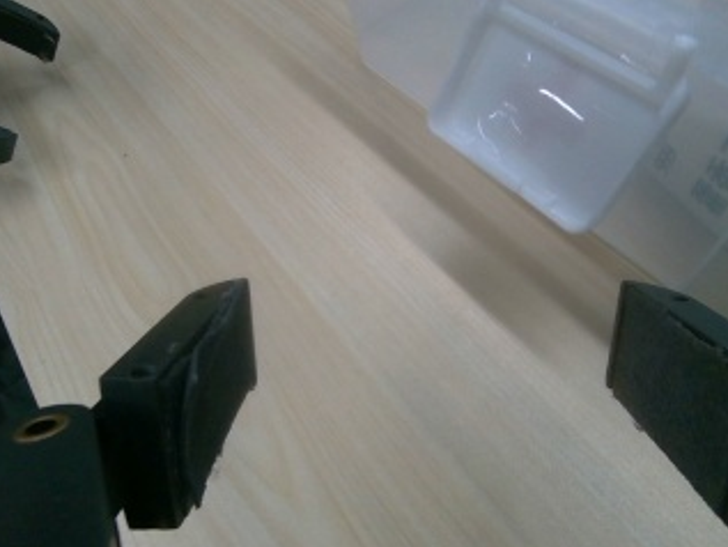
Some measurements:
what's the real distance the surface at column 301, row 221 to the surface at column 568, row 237 I get 11.7 centimetres.
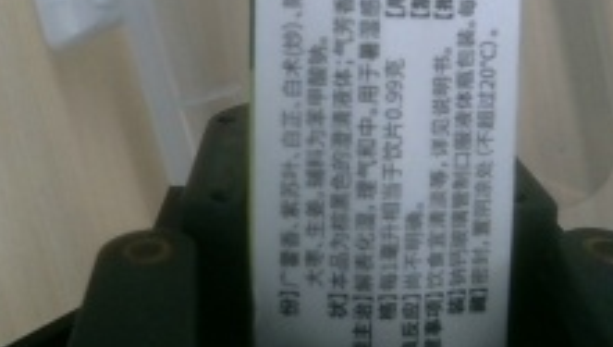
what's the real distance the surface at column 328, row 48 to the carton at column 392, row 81 I get 0.8 centimetres.
